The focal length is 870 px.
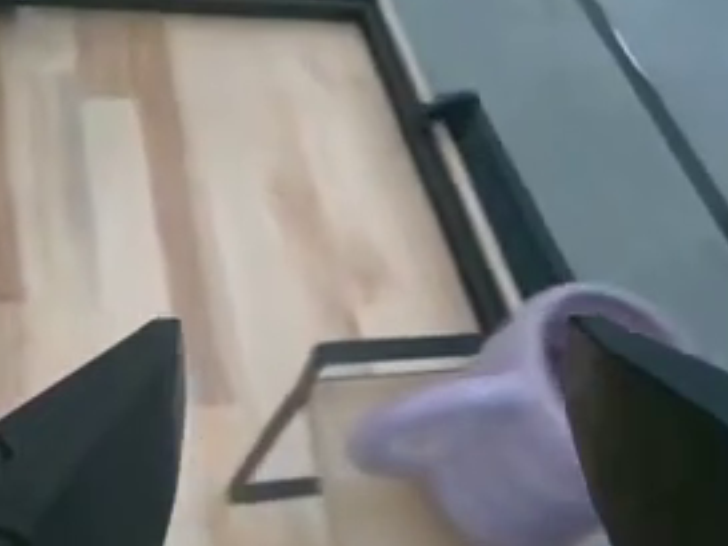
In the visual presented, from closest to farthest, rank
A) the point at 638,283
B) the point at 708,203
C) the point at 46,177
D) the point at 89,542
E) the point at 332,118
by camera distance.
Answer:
the point at 89,542
the point at 46,177
the point at 332,118
the point at 638,283
the point at 708,203

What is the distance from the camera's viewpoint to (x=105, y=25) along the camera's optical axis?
2.331 ft

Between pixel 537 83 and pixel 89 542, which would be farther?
pixel 537 83

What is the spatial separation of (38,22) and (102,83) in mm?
84

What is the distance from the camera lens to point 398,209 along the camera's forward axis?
27.67 inches

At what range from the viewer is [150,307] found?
577 mm

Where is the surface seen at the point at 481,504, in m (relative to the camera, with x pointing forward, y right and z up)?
(0.369, 0.047, -0.094)

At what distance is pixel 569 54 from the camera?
8.187 ft

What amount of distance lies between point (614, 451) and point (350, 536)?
300mm

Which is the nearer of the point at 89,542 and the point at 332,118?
the point at 89,542

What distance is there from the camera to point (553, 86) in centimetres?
237.1

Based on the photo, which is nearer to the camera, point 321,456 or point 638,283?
point 321,456

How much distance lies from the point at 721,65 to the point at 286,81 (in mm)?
2347

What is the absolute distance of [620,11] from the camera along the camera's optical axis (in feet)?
8.927

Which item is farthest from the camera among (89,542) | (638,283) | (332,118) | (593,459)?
(638,283)

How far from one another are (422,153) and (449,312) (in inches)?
6.00

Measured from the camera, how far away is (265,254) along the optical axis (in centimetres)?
63.3

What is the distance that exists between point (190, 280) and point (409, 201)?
203mm

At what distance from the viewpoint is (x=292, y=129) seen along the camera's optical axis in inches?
28.16

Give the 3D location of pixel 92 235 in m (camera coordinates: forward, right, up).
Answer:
(0.592, -0.191, 0.026)

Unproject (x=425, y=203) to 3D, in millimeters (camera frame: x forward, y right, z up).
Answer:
(715, 48, 58)

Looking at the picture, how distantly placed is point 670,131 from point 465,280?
195.8 centimetres

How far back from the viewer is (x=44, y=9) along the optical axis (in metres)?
0.699
